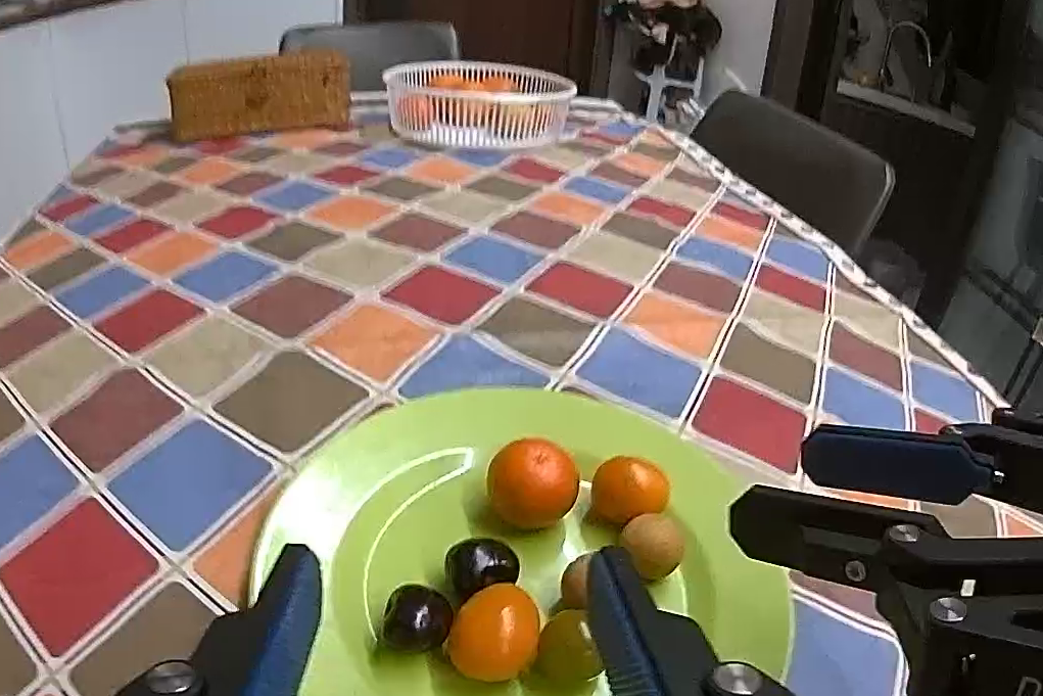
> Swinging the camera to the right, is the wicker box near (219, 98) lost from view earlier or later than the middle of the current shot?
Earlier
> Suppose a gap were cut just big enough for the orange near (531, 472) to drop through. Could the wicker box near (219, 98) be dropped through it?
No
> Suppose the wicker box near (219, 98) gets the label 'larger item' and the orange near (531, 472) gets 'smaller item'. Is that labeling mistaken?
No
